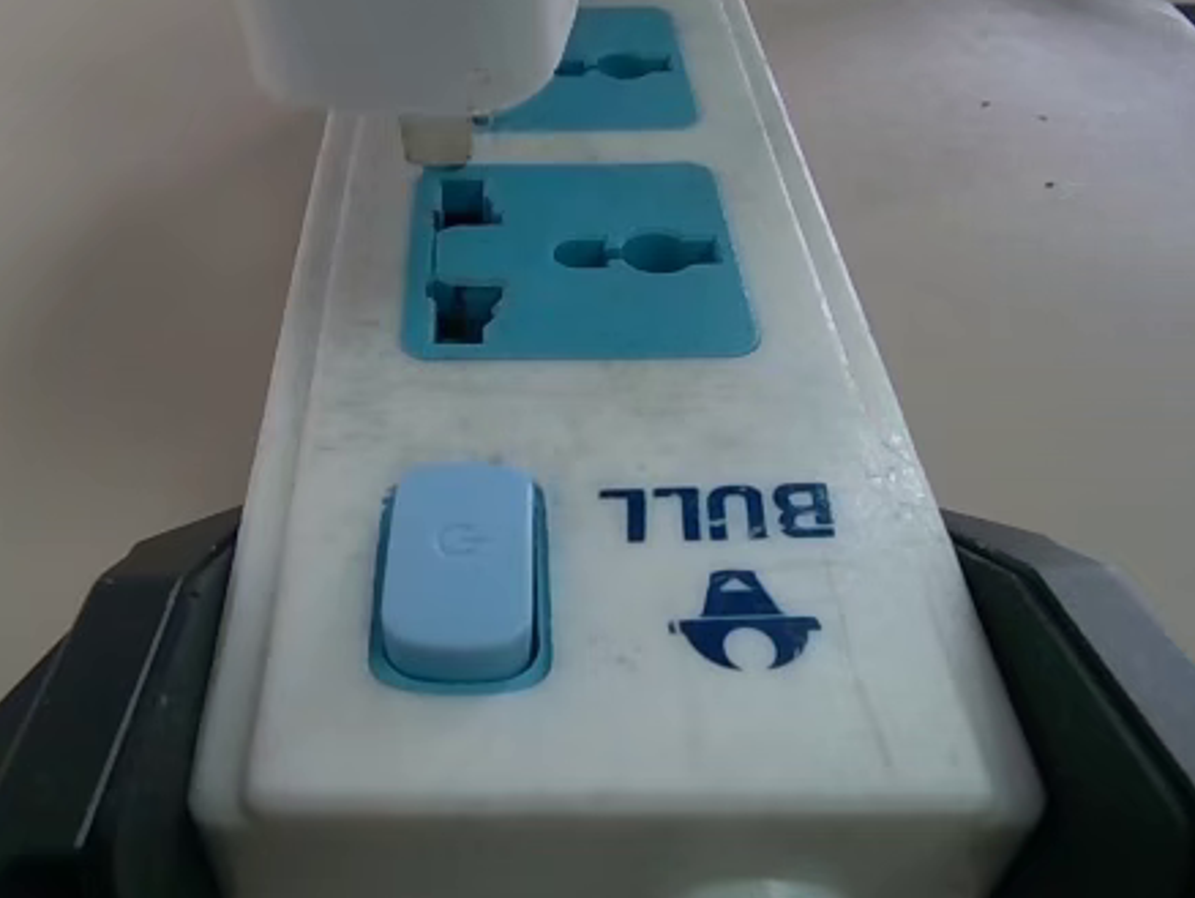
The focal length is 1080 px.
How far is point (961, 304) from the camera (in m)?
0.156
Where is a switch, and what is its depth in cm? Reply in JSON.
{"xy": [456, 610], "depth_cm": 7.7}
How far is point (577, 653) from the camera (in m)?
0.078
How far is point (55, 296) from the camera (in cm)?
15.8
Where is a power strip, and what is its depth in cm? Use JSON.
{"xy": [759, 746], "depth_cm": 7.3}
